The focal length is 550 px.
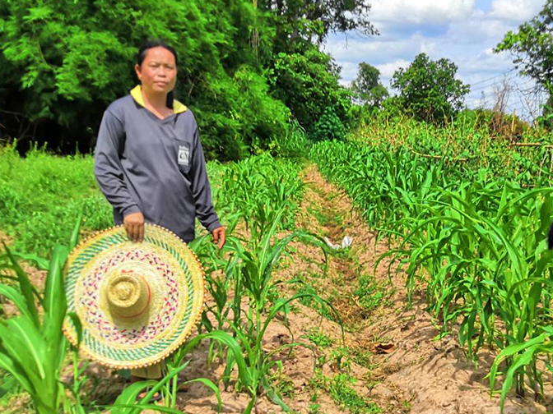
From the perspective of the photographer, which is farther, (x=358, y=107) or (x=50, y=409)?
(x=358, y=107)

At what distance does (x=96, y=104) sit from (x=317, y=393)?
11177mm

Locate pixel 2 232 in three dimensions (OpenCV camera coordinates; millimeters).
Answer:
(-2452, 251, 5382)

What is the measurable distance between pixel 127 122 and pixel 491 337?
6.71 feet

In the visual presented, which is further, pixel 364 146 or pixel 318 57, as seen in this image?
pixel 318 57

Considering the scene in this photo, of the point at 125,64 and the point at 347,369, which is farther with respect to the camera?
the point at 125,64

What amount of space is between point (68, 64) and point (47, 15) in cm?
97

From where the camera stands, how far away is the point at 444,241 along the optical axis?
10.8 ft

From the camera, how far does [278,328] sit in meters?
3.60

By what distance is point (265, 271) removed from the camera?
2.86m

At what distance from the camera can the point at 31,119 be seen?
499 inches

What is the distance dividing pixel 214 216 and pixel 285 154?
12935 mm

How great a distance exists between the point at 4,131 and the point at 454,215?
1240 cm

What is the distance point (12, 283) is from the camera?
13.3 feet

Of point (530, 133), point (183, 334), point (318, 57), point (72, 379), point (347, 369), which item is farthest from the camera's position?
point (318, 57)

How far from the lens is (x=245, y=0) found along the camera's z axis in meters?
14.3

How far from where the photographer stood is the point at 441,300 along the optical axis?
2.98 metres

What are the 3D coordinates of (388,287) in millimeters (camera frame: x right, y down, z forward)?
(958, 695, 4552)

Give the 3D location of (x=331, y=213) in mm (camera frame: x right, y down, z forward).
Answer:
(862, 105, 8389)

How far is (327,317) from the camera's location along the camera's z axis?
3909mm

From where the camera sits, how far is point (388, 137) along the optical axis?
1100 cm

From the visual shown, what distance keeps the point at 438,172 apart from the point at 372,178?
957 millimetres

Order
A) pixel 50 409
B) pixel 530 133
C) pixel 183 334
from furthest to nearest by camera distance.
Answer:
pixel 530 133 > pixel 183 334 > pixel 50 409
